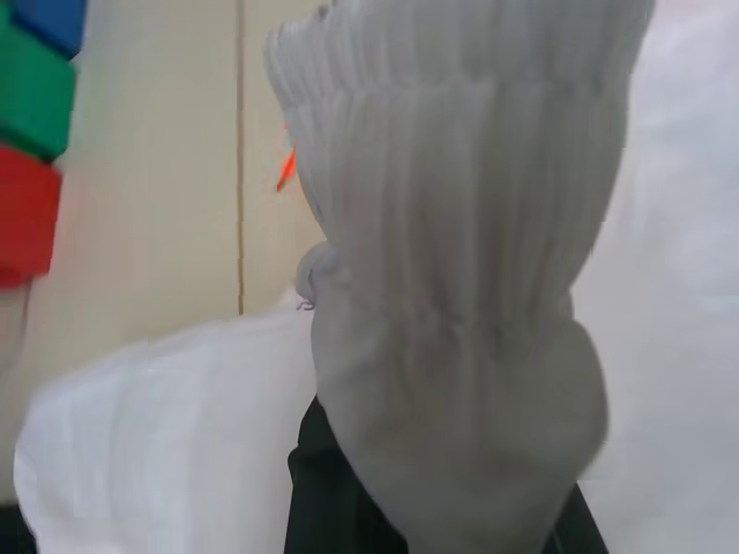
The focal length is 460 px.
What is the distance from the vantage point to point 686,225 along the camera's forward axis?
157mm

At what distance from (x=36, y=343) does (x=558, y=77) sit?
1.426 feet

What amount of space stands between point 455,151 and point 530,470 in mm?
51

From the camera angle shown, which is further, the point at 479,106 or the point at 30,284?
the point at 30,284

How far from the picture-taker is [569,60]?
0.078 metres

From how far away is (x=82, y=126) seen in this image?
43.9 centimetres

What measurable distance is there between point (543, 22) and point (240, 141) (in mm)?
272

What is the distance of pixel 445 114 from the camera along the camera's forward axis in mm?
77

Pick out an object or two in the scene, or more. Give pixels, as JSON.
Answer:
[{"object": "ribbed waistband", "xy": [463, 266]}]

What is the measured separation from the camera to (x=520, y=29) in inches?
2.94

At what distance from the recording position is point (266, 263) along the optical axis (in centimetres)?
26.7

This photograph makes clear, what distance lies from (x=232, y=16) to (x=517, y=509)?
409 mm

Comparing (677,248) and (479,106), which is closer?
(479,106)

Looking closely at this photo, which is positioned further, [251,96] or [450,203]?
[251,96]

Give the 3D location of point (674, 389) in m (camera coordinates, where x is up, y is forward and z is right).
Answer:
(-0.035, 0.145, 0.098)

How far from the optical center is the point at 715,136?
0.162m

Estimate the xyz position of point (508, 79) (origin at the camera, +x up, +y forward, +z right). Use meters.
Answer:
(0.034, 0.076, 0.023)

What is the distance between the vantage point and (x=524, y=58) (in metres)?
0.076
